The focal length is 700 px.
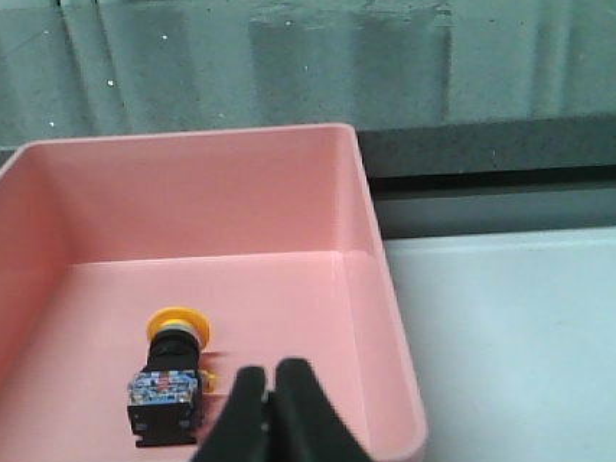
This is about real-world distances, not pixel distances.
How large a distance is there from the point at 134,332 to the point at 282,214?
0.138 meters

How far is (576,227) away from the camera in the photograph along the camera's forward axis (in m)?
0.555

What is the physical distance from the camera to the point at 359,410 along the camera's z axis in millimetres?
383

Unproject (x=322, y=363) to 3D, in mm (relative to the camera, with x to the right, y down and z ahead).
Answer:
(8, 78, 420)

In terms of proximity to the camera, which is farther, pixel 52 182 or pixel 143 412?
pixel 52 182

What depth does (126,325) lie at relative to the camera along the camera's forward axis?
0.466m

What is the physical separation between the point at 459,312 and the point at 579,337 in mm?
72

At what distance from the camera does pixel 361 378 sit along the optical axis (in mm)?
403

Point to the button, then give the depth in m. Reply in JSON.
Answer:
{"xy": [170, 383], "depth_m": 0.365}

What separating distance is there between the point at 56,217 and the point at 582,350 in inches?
14.44

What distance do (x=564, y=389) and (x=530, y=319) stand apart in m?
0.065

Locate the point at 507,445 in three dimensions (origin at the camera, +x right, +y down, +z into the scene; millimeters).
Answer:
(99, 107, 362)

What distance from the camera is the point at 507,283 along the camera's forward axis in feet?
1.619

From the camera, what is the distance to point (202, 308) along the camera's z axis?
18.86 inches

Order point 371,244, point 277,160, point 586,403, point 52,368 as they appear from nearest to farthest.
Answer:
1. point 371,244
2. point 586,403
3. point 52,368
4. point 277,160

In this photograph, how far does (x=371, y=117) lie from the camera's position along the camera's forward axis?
52.9 centimetres

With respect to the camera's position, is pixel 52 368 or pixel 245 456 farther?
pixel 52 368

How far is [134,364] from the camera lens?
1.403 feet
